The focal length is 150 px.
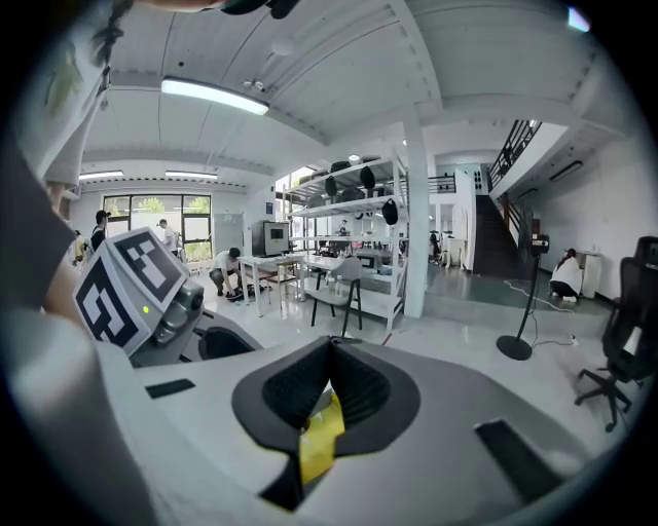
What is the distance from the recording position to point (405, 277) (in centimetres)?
201.6

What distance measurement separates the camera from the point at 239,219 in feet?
15.18

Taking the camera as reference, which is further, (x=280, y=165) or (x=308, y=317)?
(x=280, y=165)

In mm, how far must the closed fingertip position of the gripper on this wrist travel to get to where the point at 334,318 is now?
2006

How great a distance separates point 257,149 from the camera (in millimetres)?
2643

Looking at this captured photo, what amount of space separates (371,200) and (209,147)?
3.33m

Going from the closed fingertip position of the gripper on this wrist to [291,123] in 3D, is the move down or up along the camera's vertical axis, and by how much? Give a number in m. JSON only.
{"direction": "up", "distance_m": 2.114}

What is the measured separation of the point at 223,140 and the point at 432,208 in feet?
26.36

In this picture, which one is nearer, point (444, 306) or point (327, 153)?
point (444, 306)

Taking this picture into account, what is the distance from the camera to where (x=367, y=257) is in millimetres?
1953

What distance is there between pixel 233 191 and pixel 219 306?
4.16m

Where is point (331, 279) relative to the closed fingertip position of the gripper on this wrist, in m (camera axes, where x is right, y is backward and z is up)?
(0.035, -1.520, -0.160)

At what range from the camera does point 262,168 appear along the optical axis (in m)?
3.46

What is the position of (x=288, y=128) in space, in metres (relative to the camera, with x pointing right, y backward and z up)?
(-0.629, -1.942, 2.039)

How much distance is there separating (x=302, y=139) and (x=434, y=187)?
7.11 metres

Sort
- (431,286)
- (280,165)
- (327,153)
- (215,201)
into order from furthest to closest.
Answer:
1. (215,201)
2. (280,165)
3. (327,153)
4. (431,286)

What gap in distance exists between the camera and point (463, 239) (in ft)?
10.40

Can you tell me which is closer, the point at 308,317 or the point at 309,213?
the point at 308,317

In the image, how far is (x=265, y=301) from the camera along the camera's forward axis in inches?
98.40

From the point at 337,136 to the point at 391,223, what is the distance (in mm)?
2038

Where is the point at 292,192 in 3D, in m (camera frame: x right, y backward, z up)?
(-0.653, -2.611, 1.209)

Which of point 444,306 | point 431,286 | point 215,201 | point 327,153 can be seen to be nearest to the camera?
point 444,306

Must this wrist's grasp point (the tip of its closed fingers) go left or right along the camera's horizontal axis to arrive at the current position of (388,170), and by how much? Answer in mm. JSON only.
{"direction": "right", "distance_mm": 726}

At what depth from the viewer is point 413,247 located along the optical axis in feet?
5.98

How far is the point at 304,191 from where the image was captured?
2.59 metres

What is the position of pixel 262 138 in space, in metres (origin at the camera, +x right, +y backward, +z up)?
(-1.211, -2.275, 2.232)

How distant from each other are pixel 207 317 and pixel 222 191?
5.90 m
